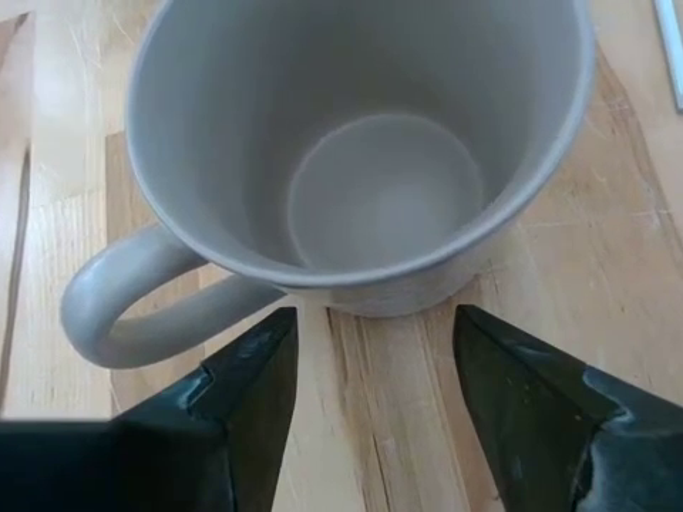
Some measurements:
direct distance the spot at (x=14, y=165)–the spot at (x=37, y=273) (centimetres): 6.7
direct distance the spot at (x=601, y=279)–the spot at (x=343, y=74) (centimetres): 11.7
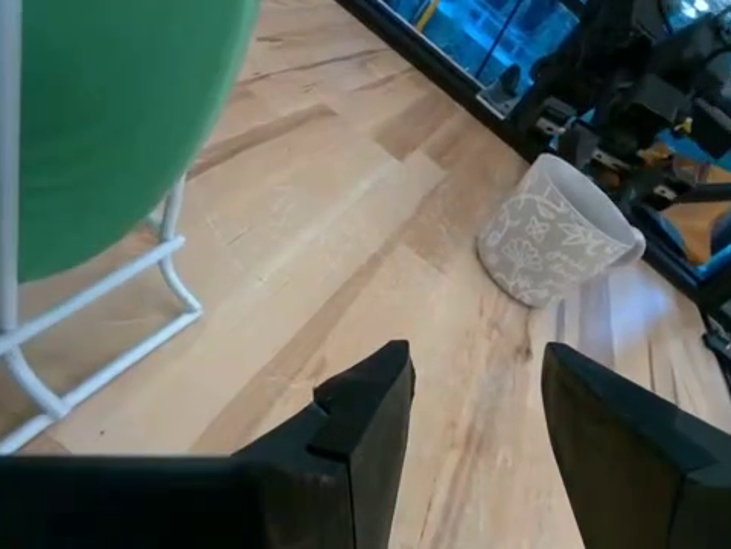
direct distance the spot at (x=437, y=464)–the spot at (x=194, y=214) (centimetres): 18.5
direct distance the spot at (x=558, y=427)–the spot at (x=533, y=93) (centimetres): 64.4
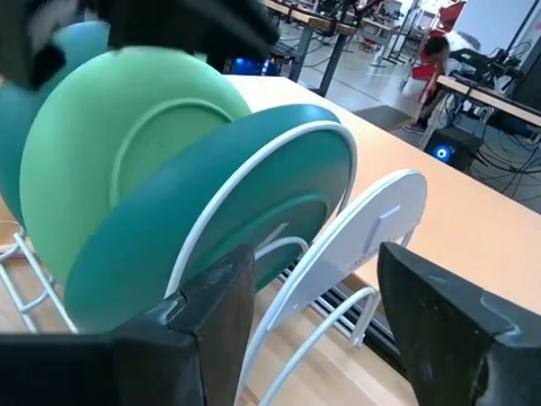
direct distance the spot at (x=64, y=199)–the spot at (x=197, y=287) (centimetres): 21.1
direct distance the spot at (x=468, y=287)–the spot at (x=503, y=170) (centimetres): 327.0
